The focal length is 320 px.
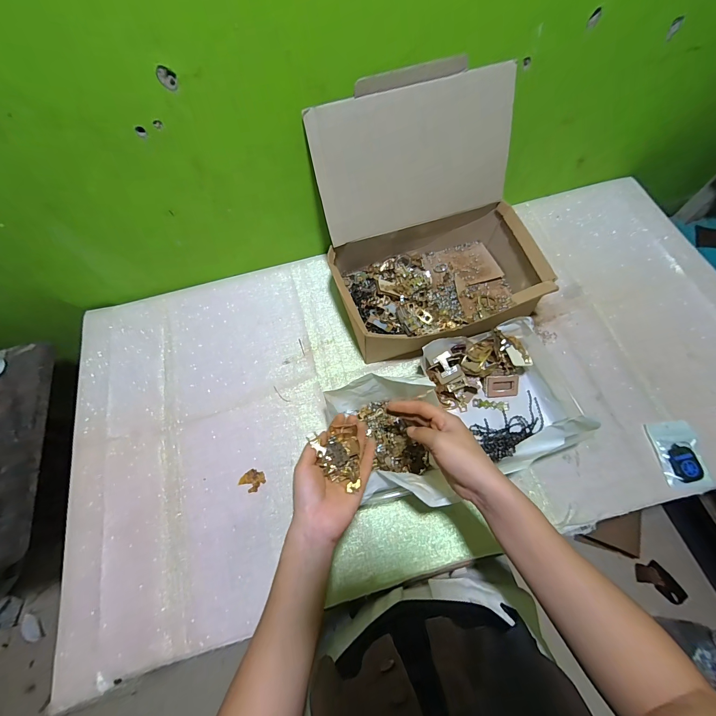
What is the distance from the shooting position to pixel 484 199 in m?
0.567

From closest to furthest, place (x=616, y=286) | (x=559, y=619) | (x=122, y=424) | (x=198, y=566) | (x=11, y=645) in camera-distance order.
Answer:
(x=559, y=619)
(x=198, y=566)
(x=122, y=424)
(x=616, y=286)
(x=11, y=645)

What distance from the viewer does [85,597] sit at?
452mm

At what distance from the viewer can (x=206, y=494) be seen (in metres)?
0.509

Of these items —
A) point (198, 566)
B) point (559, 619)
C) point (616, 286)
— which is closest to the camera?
point (559, 619)

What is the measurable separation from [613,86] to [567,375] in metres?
0.482

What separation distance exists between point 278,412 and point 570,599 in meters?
0.443

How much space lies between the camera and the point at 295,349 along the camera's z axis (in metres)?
0.601

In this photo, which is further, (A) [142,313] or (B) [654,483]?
(A) [142,313]

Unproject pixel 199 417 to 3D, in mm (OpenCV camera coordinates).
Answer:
(-271, 102, 556)

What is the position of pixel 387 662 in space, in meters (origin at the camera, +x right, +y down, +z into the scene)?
(0.024, 0.250, 0.266)

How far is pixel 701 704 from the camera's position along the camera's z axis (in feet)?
0.744

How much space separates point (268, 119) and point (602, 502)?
0.721 meters

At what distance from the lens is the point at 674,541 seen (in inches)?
39.90

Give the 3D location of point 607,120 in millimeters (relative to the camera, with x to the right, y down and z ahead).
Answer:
(443, -422, 577)

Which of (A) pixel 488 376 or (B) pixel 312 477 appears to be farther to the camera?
(A) pixel 488 376

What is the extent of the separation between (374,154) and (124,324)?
548 millimetres

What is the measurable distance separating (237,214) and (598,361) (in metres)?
0.674

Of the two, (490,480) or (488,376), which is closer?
(490,480)

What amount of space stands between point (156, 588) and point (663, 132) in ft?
4.056

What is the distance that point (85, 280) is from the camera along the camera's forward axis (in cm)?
59.1

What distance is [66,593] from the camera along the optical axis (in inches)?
18.03

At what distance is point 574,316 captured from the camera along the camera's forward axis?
597mm
